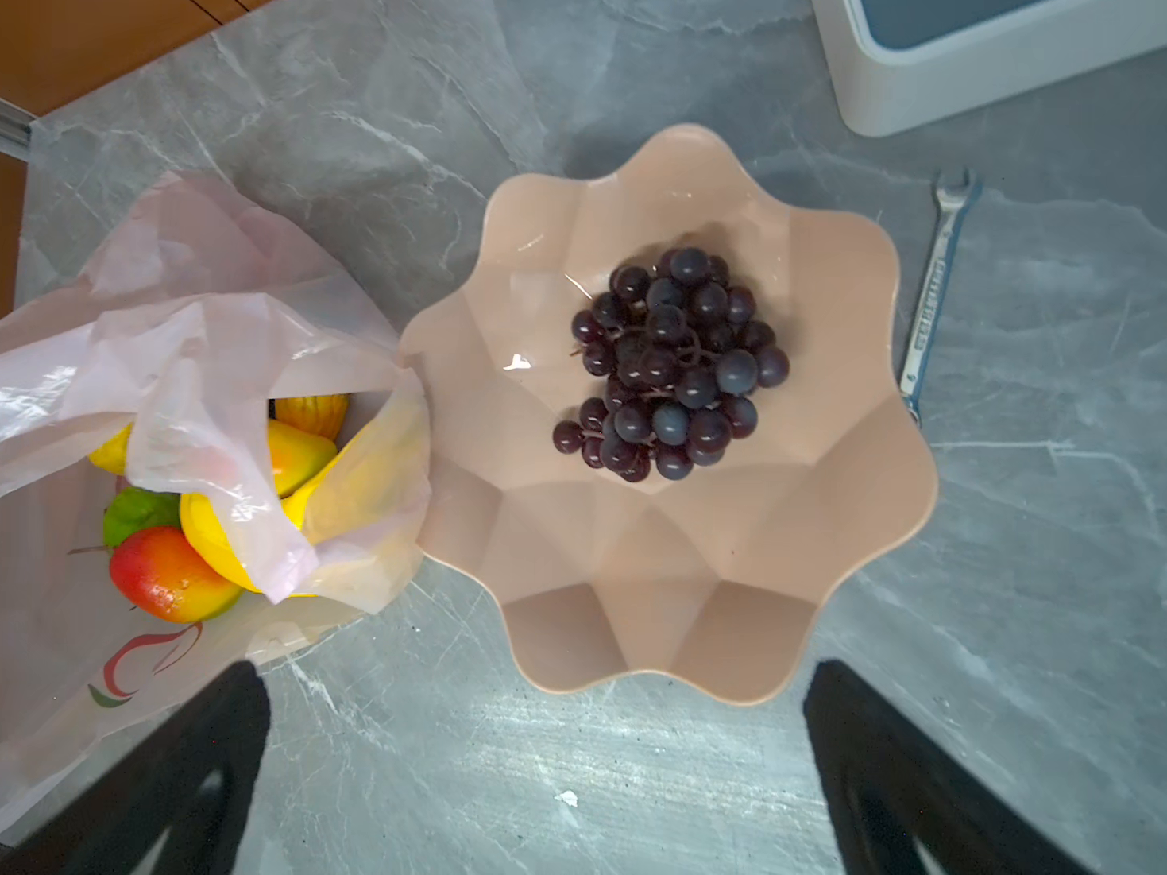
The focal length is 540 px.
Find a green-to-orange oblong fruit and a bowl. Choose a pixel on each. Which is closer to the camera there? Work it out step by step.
Green-to-orange oblong fruit: pixel (160, 574), depth ~ 35.2 cm
Bowl: pixel (680, 578), depth ~ 27.1 cm
Compare the depths: 27.1 < 35.2
Closer to the camera: bowl
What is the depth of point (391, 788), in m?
0.35
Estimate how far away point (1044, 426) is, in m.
0.24
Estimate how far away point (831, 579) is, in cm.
22.0
